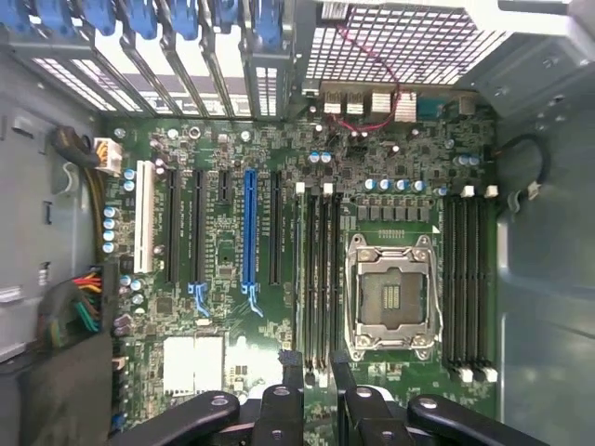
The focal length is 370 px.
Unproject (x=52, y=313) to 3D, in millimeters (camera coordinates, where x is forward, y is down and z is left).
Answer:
(219, 52, 147)

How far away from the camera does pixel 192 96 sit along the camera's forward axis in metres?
0.252

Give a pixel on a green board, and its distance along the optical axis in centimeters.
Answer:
(222, 260), 29.4 centimeters

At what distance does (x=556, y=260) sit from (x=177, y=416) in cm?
26.0

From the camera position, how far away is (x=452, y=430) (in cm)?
9.3

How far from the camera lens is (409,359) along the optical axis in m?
0.301

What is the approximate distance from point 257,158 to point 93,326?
175 millimetres

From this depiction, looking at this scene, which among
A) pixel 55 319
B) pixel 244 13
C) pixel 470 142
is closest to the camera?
pixel 244 13

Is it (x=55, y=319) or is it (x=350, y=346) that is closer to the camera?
(x=55, y=319)

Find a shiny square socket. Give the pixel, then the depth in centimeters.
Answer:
(390,294), 29.9 centimeters

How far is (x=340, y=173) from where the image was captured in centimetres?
30.2

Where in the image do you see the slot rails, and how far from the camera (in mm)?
[322, 260], 297 mm

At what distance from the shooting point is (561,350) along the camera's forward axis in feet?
0.785

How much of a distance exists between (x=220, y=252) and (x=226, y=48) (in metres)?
0.155

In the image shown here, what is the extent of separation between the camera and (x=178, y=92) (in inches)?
9.65

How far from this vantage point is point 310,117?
0.302 metres

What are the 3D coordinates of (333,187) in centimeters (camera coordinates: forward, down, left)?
(29.0, -3.2, -2.9)

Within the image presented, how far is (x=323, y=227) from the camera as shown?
29.8 cm

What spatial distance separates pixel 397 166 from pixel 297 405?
243mm

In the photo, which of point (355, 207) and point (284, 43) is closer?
point (284, 43)
